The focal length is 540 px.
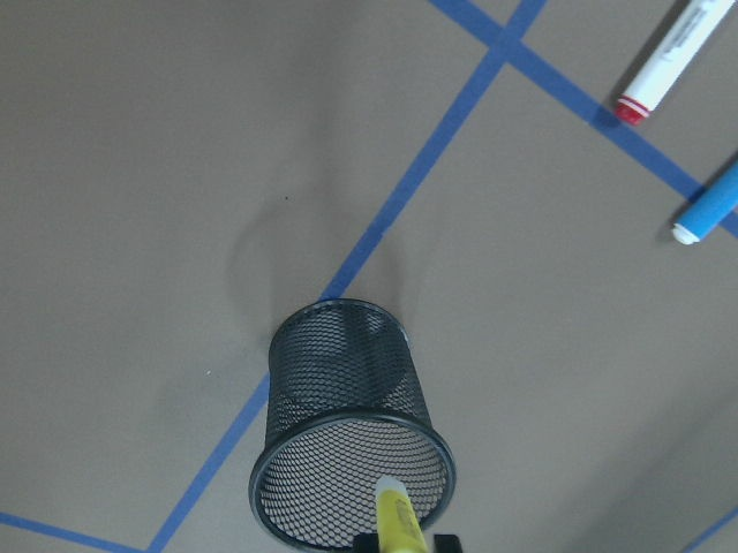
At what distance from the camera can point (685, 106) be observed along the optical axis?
0.301 meters

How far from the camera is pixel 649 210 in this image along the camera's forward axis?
329 millimetres

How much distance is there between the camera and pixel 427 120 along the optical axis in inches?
11.22

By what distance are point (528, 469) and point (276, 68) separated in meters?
0.354

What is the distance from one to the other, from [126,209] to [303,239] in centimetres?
9.5

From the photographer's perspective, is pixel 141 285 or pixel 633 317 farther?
pixel 633 317

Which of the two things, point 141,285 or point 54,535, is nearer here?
point 141,285

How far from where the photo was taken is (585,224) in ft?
1.076

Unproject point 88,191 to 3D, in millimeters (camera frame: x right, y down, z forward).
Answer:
(-145, -45, 277)

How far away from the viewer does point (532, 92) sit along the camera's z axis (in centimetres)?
28.6

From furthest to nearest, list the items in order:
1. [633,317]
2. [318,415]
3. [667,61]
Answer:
[633,317]
[667,61]
[318,415]

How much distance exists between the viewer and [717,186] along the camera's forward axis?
0.319m

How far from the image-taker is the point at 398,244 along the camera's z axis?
12.54 inches

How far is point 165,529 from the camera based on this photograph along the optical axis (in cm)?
40.0

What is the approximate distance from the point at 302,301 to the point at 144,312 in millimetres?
92

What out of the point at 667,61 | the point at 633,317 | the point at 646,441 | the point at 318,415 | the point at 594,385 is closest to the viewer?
the point at 318,415

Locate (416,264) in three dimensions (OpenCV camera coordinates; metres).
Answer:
(0.029, -0.009, 0.327)

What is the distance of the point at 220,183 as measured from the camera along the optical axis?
0.285 meters

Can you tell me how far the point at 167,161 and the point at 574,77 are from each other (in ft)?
0.717

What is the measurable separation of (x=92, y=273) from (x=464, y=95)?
0.739 ft

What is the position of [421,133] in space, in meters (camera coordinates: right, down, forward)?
(0.028, -0.078, 0.288)

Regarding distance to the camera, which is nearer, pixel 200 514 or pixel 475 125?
pixel 475 125

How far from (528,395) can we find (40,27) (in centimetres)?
36.5
